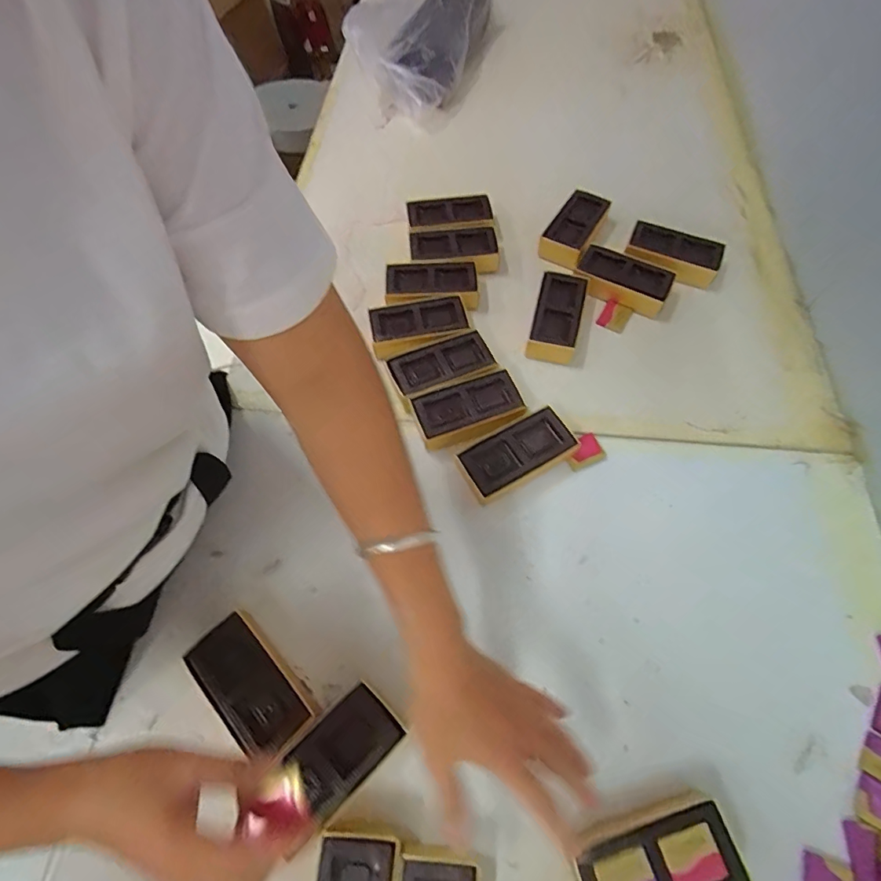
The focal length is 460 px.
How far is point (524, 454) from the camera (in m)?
0.46
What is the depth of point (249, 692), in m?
0.37
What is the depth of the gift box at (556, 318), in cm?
55.8
